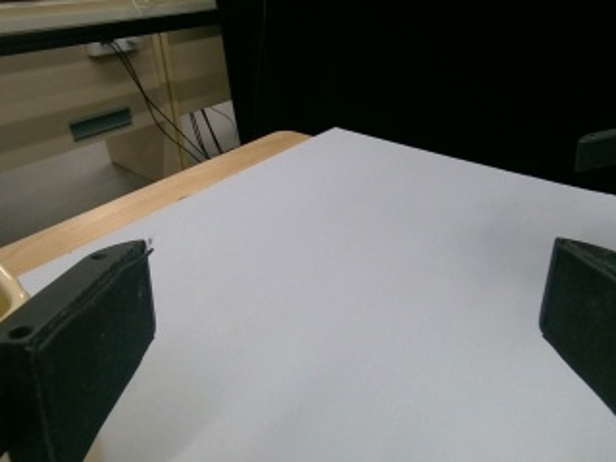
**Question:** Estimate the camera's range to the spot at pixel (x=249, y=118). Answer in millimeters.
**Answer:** 1507 mm

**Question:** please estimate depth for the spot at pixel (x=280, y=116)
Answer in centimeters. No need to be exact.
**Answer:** 152 cm

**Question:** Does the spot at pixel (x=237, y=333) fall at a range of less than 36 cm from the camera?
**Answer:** yes

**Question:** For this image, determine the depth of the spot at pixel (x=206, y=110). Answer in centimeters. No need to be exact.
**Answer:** 181 cm

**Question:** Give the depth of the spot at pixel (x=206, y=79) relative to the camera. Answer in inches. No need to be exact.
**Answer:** 65 in

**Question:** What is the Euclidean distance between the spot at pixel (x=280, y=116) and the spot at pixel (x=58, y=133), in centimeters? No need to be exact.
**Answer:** 73 cm

